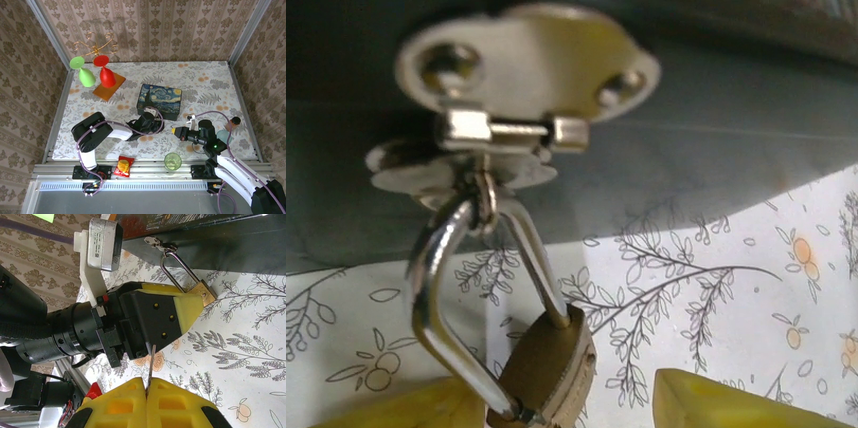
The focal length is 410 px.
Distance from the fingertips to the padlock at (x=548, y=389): 1.3 cm.
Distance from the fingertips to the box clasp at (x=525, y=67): 7.8 cm.
